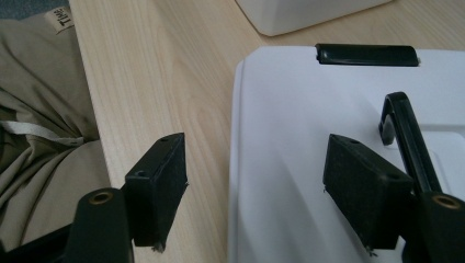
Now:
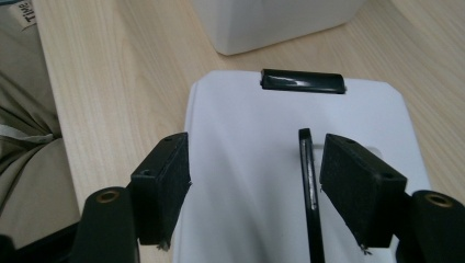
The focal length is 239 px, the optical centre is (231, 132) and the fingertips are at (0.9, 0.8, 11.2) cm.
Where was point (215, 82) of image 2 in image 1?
[264, 59]
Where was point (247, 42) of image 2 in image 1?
[293, 21]
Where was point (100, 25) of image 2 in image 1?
[134, 13]
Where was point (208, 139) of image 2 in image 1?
[258, 122]
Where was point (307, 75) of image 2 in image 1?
[371, 47]
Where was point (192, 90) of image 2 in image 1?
[238, 69]
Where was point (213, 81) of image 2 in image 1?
[262, 58]
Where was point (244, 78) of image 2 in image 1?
[297, 53]
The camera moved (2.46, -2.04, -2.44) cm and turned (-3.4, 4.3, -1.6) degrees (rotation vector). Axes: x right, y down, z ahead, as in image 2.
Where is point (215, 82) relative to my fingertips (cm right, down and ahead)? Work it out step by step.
Same point in image 1: (264, 59)
Lens distortion: small
With the camera's turn undone = (264, 59) rotated by (3.4, -4.3, 1.6) degrees = (249, 45)
Disparity in y = 45 - 82 = -37 px
Pixels from centre = 45 - 132 = -87 px
Depth = (focal length * move down - pixels from centre * move ahead) / disparity = (239 * (-2.04) - (-87) * (-2.44)) / (-37) = (-487.56 - 212.28) / (-37) = -699.84 / (-37) = 18.9 cm
Right of the camera = (x - centre x) * depth / focal length = (215 - 231) * 18.9 / 239 = -1.3 cm
Down from the camera = (y - centre y) * depth / focal length = (82 - 132) * 18.9 / 239 = -4.0 cm
Offset = (right, down, depth) - fingertips = (-1.3, -4.0, 18.9) - (0.9, 0.8, 11.2) = (-2.2, -4.8, 7.7) cm
Between the fingers? no
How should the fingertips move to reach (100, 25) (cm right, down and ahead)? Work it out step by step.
Same point in image 1: (134, 13)
Lens distortion: small
With the camera's turn undone = (134, 13) rotated by (3.4, -4.3, 1.6) degrees = (113, -13)
Disparity in y = -13 - 25 = -38 px
Pixels from centre = -13 - 132 = -145 px
Depth = (focal length * move down - pixels from centre * move ahead) / disparity = (239 * (-2.04) - (-145) * (-2.44)) / (-38) = (-487.56 - 353.8) / (-38) = -841.36 / (-38) = 22.1 cm
Right of the camera = (x - centre x) * depth / focal length = (100 - 231) * 22.1 / 239 = -12.1 cm
Down from the camera = (y - centre y) * depth / focal length = (25 - 132) * 22.1 / 239 = -9.9 cm
Offset = (right, down, depth) - fingertips = (-12.1, -9.9, 22.1) - (0.9, 0.8, 11.2) = (-13.0, -10.7, 10.9) cm
Between the fingers? no
